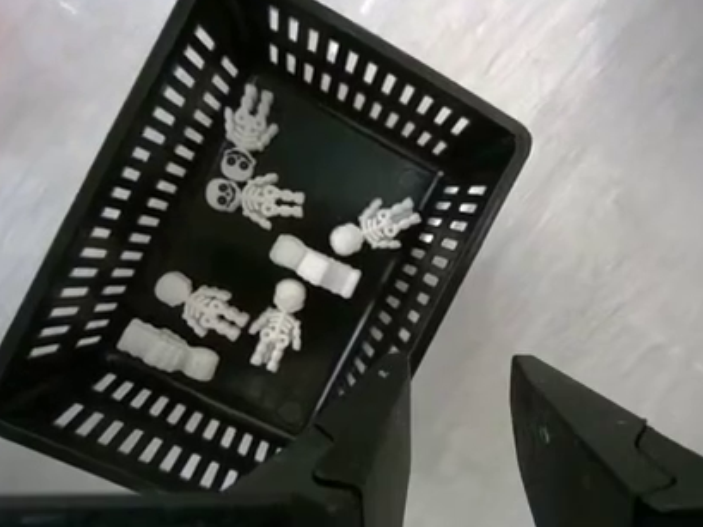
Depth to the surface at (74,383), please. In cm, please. 19.9
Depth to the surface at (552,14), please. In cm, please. 22.6
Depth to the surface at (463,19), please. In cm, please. 22.5
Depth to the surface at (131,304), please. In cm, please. 21.6
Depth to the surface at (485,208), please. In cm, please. 17.4
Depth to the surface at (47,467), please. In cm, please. 22.9
